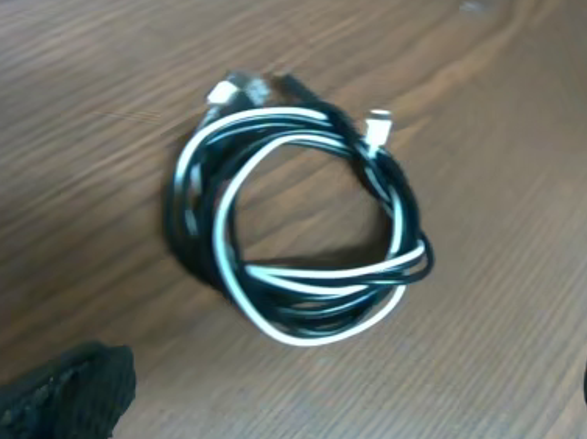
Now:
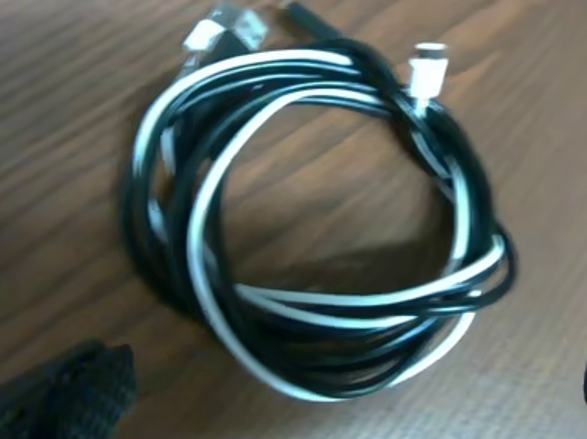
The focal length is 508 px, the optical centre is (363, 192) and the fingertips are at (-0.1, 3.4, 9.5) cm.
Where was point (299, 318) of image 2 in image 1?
[286, 287]
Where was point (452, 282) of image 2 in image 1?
[390, 265]
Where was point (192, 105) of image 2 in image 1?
[215, 141]
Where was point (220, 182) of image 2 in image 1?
[235, 195]
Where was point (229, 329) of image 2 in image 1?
[240, 290]
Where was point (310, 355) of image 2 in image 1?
[293, 312]
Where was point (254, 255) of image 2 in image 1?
[253, 246]
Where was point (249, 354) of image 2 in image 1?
[253, 308]
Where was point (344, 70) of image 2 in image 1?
[321, 123]
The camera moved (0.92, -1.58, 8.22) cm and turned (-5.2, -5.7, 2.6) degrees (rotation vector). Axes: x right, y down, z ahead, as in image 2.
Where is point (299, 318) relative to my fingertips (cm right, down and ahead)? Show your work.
In image 1: (286, 287)
Lens distortion: small
Without the rotation = (286, 287) rotated by (5.2, 5.7, -2.6) degrees = (341, 241)
Parallax in y = 241 − 318 = -77 px
Pixels from centre = 241 − 192 = 49 px
Depth = (focal length × move down − pixels from centre × move ahead) / parallax = (508 × (-1.58) − 49 × 8.22) / (-77) = (-802.64 − 402.78) / (-77) = -1205.42 / (-77) = 15.7 cm
Right of the camera = (x − centre x) × depth / focal length = (299 − 363) × 15.7 / 508 = -2.0 cm
Down from the camera = (y − centre y) × depth / focal length = (318 − 192) × 15.7 / 508 = 3.9 cm
Offset = (right, down, depth) − fingertips = (-2.0, 3.9, 15.7) − (-0.1, 3.4, 9.5) = (-1.9, 0.5, 6.2) cm
Would closing now pinch that exact spot? no
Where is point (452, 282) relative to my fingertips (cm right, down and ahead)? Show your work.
In image 1: (390, 265)
Lens distortion: small
Without the rotation = (390, 265) rotated by (5.2, 5.7, -2.6) degrees = (443, 216)
Parallax in y = 216 − 282 = -66 px
Pixels from centre = 216 − 192 = 24 px
Depth = (focal length × move down − pixels from centre × move ahead) / parallax = (508 × (-1.58) − 24 × 8.22) / (-66) = (-802.64 − 197.28) / (-66) = -999.92 / (-66) = 15.2 cm
Right of the camera = (x − centre x) × depth / focal length = (452 − 363) × 15.2 / 508 = 2.7 cm
Down from the camera = (y − centre y) × depth / focal length = (282 − 192) × 15.2 / 508 = 2.7 cm
Offset = (right, down, depth) − fingertips = (2.7, 2.7, 15.2) − (-0.1, 3.4, 9.5) = (2.8, -0.7, 5.7) cm
Would closing now pinch that exact spot? no
